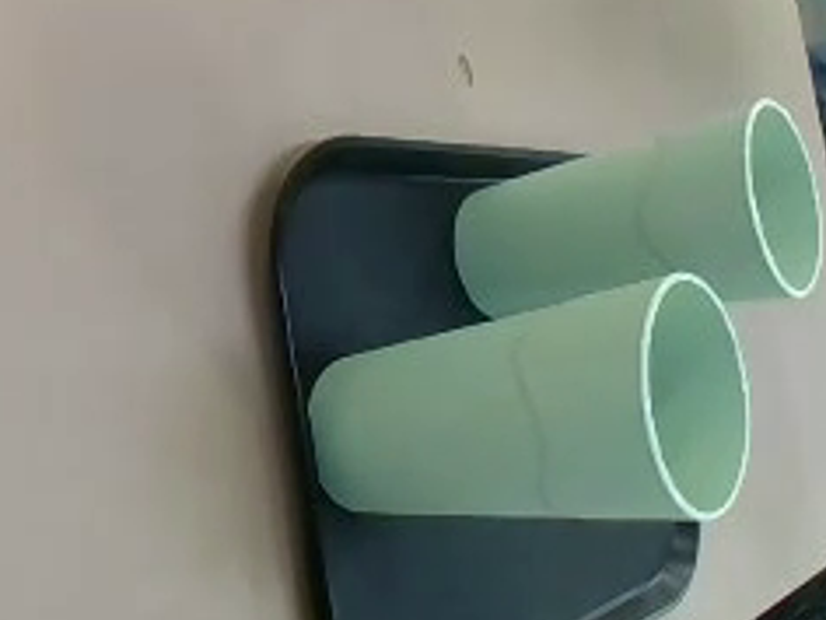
Is the pale mint-green plastic tumbler seen at 596,404 small enough across to fit a 0.2 metres opening?
(A) No
(B) Yes
B
I need the length of the pale mint-green plastic tumbler seen at 596,404.
(A) 0.104 metres
(B) 0.169 metres
B
